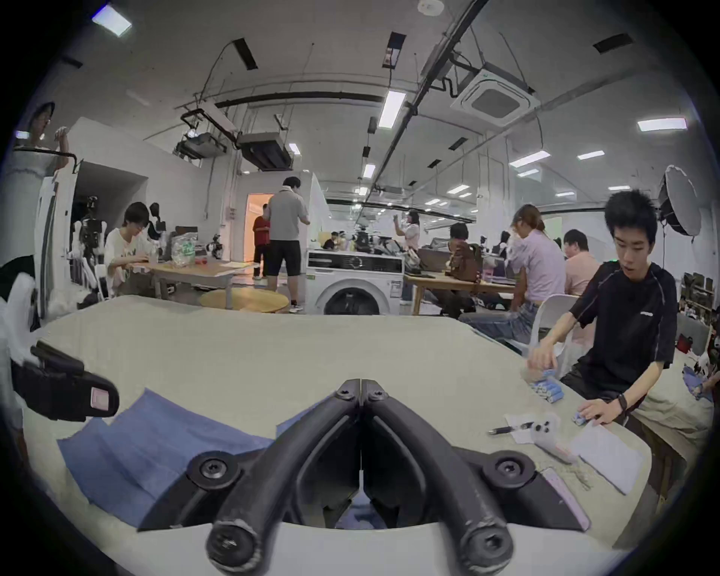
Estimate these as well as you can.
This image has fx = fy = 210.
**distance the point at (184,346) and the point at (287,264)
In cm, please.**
Around 214.8 centimetres, point to point.

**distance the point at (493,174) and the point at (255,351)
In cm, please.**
Around 724.8 centimetres, point to point.

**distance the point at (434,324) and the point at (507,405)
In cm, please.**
Around 58.2 centimetres, point to point.

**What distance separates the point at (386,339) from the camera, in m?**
It's roughly 0.736 metres from the lens.

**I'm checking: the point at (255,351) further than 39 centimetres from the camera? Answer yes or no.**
yes

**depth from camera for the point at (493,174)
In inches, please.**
Somewhere near 199.2 inches.

